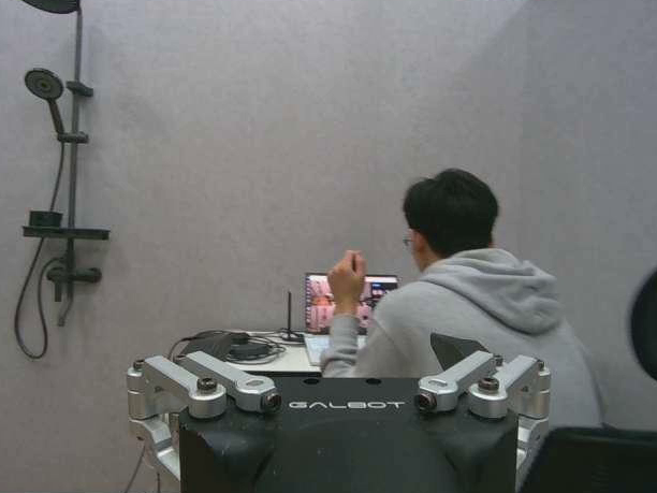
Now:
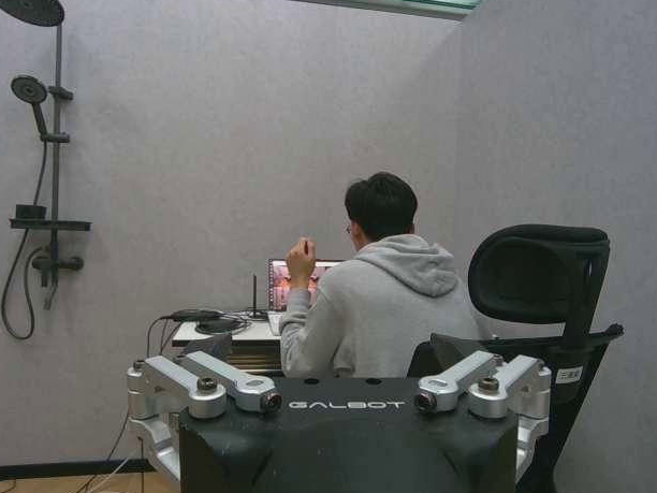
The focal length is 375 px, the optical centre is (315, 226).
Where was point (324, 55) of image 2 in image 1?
[369, 41]
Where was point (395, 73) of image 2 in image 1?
[450, 61]
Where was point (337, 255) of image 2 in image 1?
[383, 269]
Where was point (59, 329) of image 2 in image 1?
[75, 348]
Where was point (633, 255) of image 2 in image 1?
out of view
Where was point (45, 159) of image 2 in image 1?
[62, 161]
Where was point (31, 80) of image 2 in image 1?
[46, 73]
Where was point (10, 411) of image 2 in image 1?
[21, 438]
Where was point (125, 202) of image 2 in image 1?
[146, 208]
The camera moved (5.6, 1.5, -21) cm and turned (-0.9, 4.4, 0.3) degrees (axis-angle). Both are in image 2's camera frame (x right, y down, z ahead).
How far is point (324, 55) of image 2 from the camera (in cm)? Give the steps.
Match in image 1: (369, 41)
Lens distortion: small
Without the rotation = (369, 41) rotated by (0.9, -4.4, -0.3) degrees = (339, 35)
Shift in y = 35 − 55 = -20 px
Pixels from centre = 35 − 226 = -191 px
Depth = (focal length × move down − pixels from centre × move ahead) ÷ shift = (375 × 1.5 − (-191) × (-21)) ÷ (-20) = (562.5 − 4011) ÷ (-20) = -3448.5 ÷ (-20) = 172.4 cm
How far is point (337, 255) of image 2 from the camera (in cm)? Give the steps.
Match in image 1: (383, 269)
Lens distortion: small
Without the rotation = (383, 269) rotated by (0.9, -4.4, -0.3) degrees = (354, 262)
Shift in x = 354 − 337 = 17 px
Pixels from centre = 354 − 315 = 39 px
Depth = (focal length × move right − pixels from centre × move ahead) ÷ shift = (375 × 5.6 − 39 × (-21)) ÷ 17 = (2100 − (-819)) ÷ 17 = 2919 ÷ 17 = 171.7 cm
